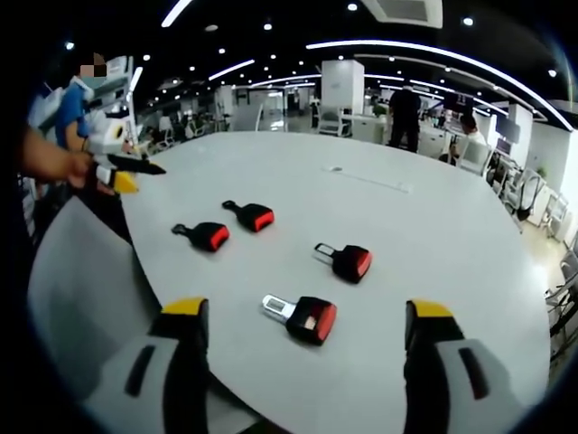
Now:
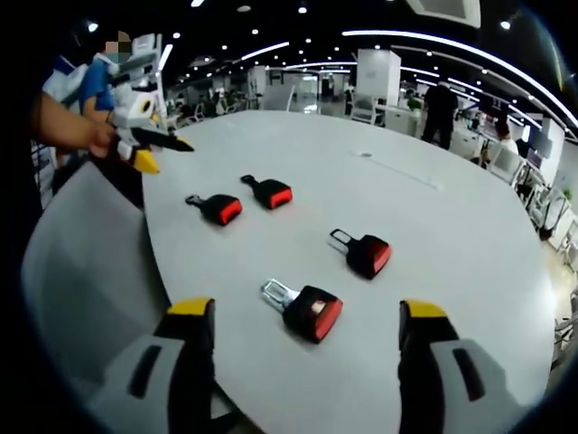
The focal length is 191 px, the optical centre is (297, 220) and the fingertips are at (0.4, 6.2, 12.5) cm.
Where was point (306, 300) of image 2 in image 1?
[305, 309]
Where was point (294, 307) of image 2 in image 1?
[295, 317]
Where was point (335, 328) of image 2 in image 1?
[333, 331]
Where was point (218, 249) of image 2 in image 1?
[211, 273]
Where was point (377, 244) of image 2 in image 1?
[359, 252]
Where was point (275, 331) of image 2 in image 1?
[279, 340]
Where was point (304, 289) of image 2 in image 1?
[301, 300]
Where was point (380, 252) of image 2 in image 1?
[362, 259]
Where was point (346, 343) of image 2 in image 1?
[344, 343]
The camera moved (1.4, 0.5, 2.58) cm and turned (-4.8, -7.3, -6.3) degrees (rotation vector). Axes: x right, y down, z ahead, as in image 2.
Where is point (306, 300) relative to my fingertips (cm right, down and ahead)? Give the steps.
Same point in image 1: (305, 309)
Lens distortion: too large to triangulate
Depth ≈ 17.8 cm
Right of the camera ≈ 0.9 cm
Down from the camera ≈ 8.0 cm
From the fingertips = (right, down, depth) − fingertips = (0.9, 8.0, 17.8) − (0.4, 6.2, 12.5) = (0.5, 1.8, 5.3) cm
Between the fingers? no
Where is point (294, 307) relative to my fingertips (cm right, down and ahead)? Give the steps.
Same point in image 1: (295, 317)
Lens distortion: too large to triangulate
Depth ≈ 17.6 cm
Right of the camera ≈ -0.3 cm
Down from the camera ≈ 8.7 cm
From the fingertips = (right, down, depth) − fingertips = (-0.3, 8.7, 17.6) − (0.4, 6.2, 12.5) = (-0.7, 2.5, 5.1) cm
Between the fingers? no
